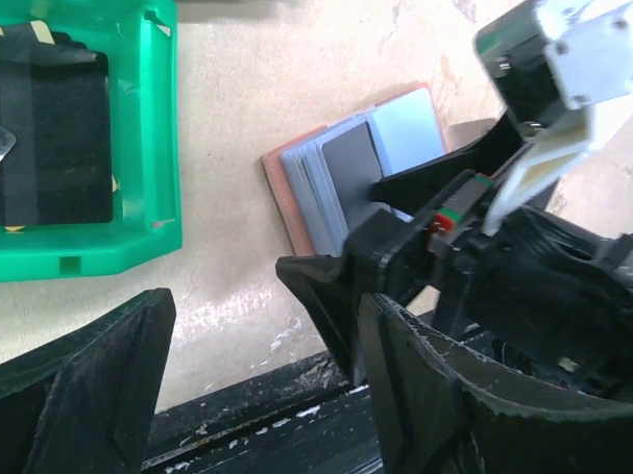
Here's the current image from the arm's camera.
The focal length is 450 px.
In the camera image, is the black card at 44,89 up or down from the green bin at 112,9?
down
Keeping the camera still, which direction would the green bin at 112,9 have to move to be centred left-to-right in the image? Answer left or right.
right
